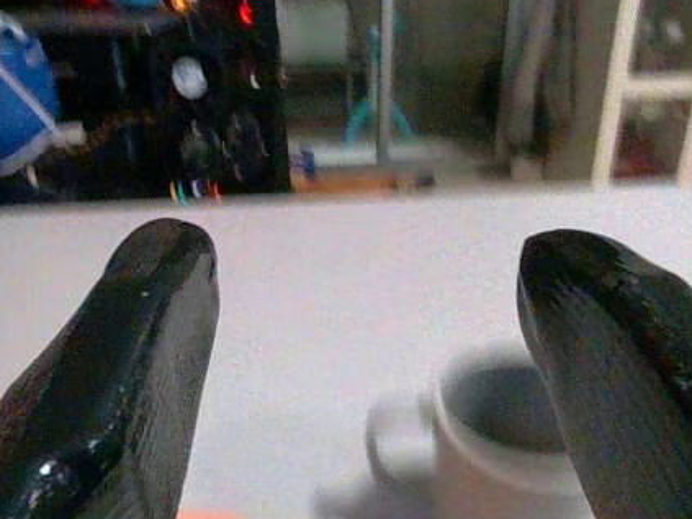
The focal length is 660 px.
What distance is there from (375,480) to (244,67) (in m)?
0.799

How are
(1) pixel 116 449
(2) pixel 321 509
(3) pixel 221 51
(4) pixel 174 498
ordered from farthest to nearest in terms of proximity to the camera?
(3) pixel 221 51 > (2) pixel 321 509 > (4) pixel 174 498 > (1) pixel 116 449

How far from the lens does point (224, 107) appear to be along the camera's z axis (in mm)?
972

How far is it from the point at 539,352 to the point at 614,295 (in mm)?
26

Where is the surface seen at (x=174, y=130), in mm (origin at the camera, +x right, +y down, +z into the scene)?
(-260, -196, 983)

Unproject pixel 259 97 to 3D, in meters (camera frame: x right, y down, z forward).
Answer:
(-0.135, -0.251, 1.009)

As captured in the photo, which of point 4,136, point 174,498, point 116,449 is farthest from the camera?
point 4,136

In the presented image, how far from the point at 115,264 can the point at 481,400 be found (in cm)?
26.3

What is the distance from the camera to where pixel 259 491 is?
36.1 centimetres

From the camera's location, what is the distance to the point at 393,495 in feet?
1.177

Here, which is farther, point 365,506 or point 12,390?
point 365,506

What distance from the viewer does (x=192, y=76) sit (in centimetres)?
94.8

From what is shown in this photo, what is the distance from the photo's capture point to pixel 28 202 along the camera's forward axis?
812 millimetres

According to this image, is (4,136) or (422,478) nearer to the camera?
(422,478)

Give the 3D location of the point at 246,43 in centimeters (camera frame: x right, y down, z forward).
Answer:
(-16.3, -35.3, 105.5)

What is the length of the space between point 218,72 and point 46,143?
0.906 ft

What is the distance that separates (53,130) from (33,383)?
83.1cm

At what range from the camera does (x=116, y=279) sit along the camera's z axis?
0.080 m

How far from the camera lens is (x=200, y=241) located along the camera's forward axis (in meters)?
0.096

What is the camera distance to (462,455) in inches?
11.39

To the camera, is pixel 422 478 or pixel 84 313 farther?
pixel 422 478

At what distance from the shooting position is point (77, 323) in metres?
0.072
